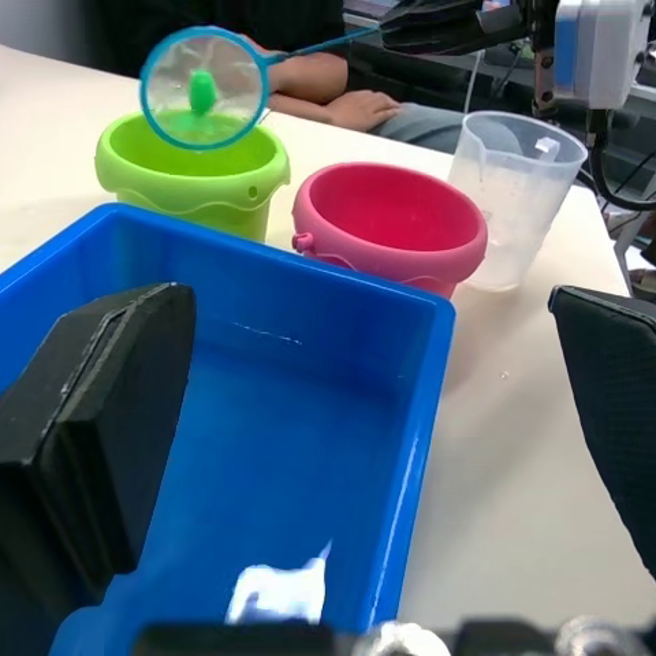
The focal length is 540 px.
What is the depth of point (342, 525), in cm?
23.9
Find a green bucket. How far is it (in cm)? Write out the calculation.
Pixel: (222, 187)
Opposite edges: (101, 137), (277, 189)
Size in the image = sqrt((277 - 101)^2 + (189 - 137)^2) = 184 px
Physical size ≈ 10.7 cm
Distance = focal length * physical size / size in the image = 540 * 10.7 / 184 = 31.4 cm
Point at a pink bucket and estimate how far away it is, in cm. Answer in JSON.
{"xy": [397, 224], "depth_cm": 37.7}
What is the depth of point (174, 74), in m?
0.310
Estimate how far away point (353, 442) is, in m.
0.278
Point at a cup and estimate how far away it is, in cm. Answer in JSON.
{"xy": [515, 167], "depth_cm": 36.4}
